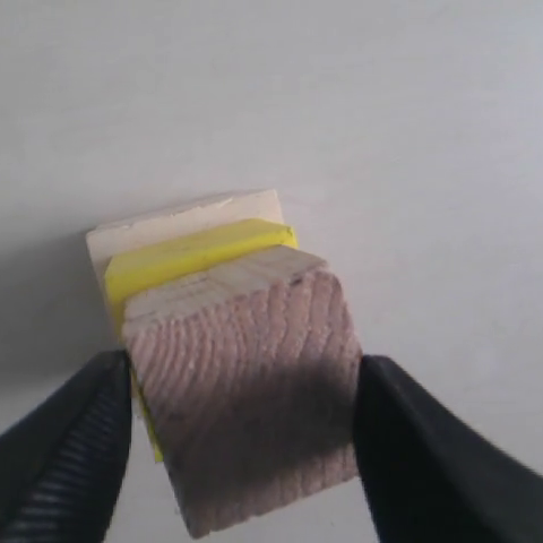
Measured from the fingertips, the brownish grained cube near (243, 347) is 1.0 cm away.
